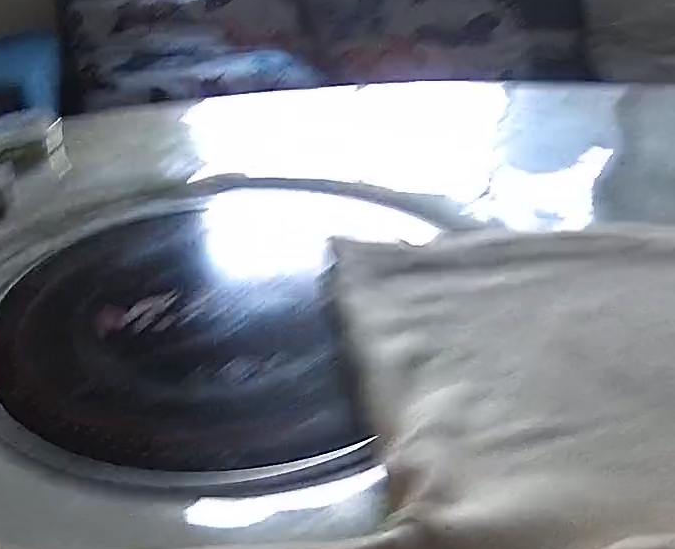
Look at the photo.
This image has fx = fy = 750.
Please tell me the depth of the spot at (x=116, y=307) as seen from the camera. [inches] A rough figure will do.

13

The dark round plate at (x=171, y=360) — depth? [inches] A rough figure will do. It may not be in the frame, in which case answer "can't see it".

11

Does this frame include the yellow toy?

no

